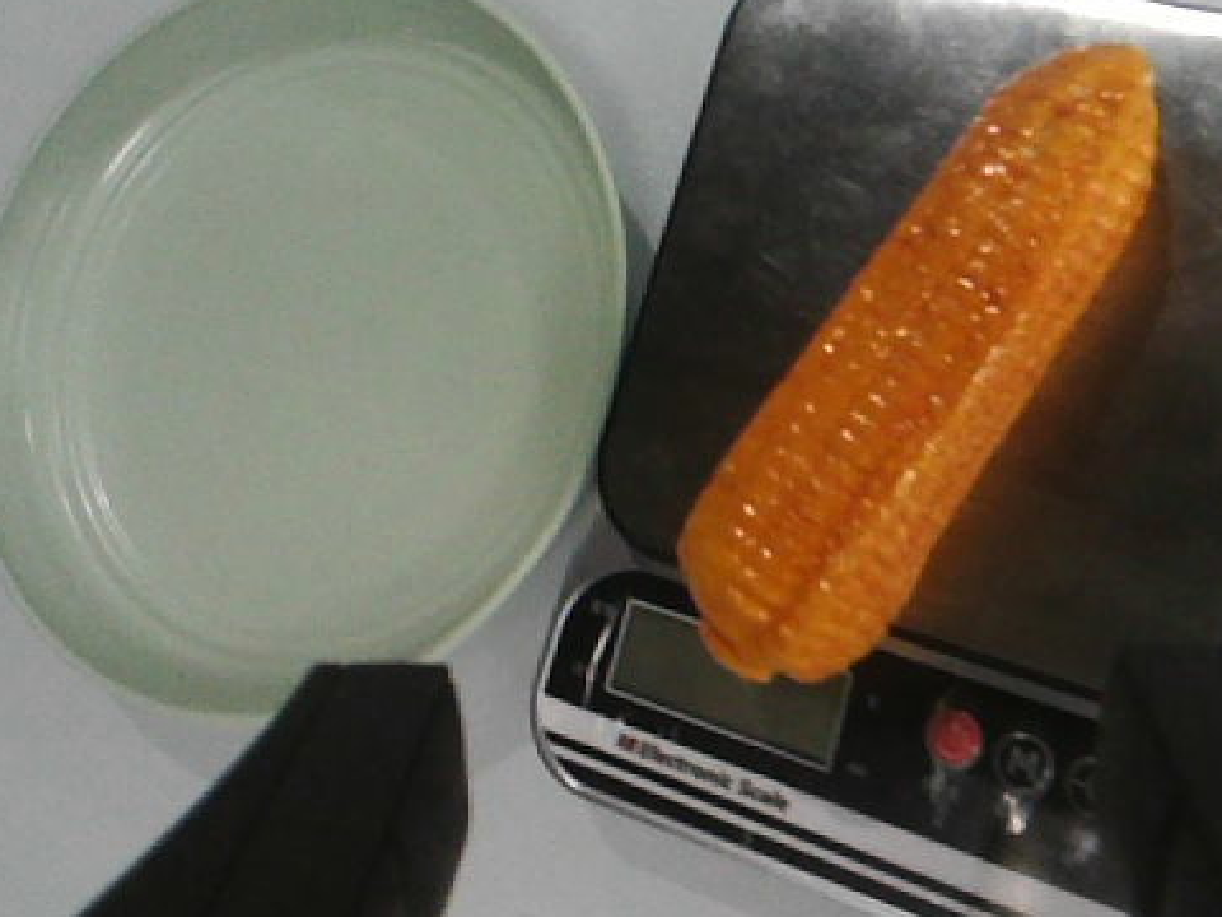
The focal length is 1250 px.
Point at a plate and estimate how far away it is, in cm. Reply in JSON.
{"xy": [296, 317], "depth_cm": 34.7}
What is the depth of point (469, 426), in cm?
32.4
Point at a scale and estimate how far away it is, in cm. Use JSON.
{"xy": [925, 783], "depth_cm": 26.1}
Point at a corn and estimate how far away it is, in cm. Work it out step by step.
Location: (813, 533)
Edges: (729, 664), (1123, 46)
Size in pixels = √((1123 - 729)² + (664 - 46)²) = 733 px
Physical size ≈ 13.6 cm
Distance = focal length · physical size / size in pixels = 1250 · 13.6 / 733 = 23.2 cm
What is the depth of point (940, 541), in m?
0.256
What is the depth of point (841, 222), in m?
0.274
